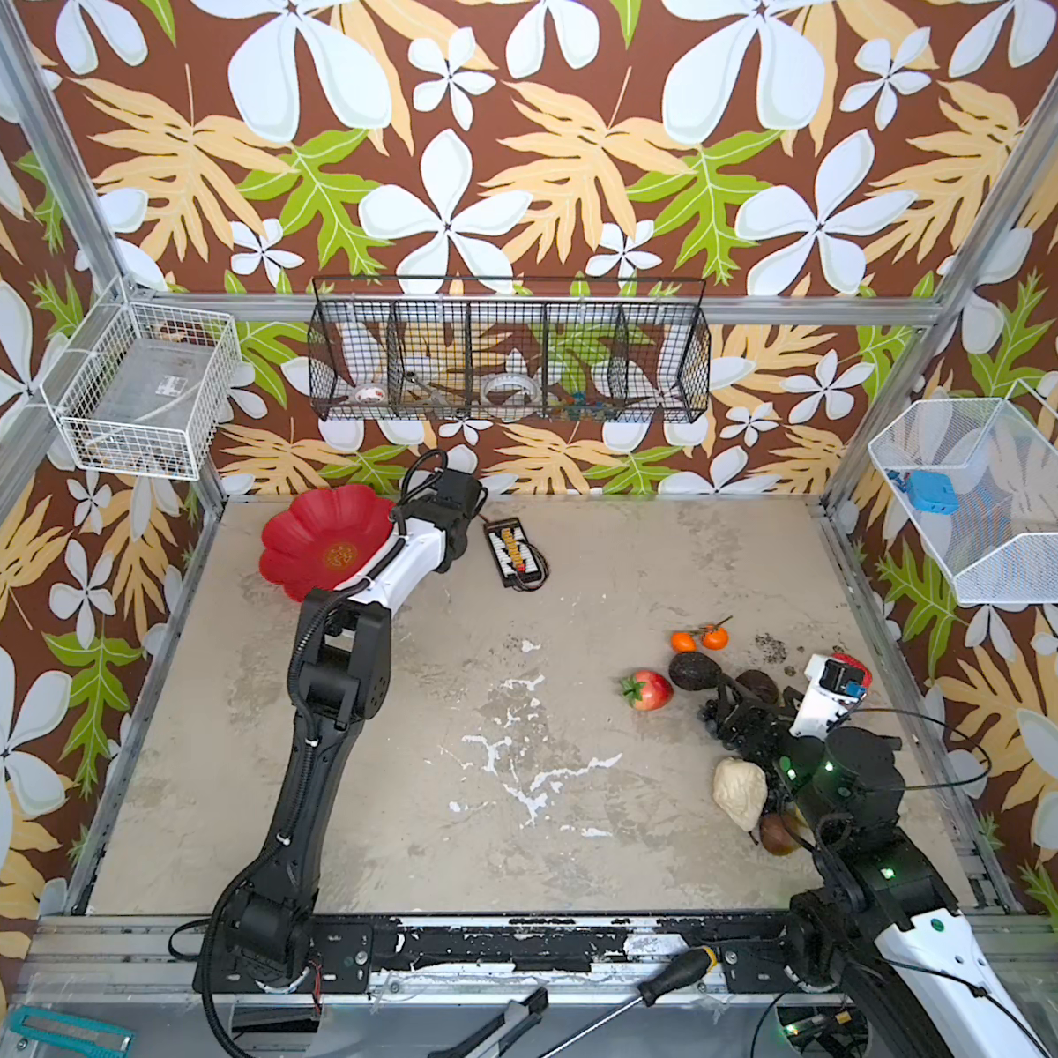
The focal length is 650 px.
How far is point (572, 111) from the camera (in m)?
0.76
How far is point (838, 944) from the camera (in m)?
0.64
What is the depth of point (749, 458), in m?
1.20
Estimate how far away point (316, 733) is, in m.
0.66
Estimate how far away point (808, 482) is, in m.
1.25
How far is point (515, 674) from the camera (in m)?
1.00
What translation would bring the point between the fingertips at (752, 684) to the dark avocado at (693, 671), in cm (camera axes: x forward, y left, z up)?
14.6, 2.7, -0.8
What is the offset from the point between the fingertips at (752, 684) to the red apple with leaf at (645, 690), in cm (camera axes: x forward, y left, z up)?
13.2, 10.0, -3.4
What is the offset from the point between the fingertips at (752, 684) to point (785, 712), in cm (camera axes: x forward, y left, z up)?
-9.3, 0.2, -1.3
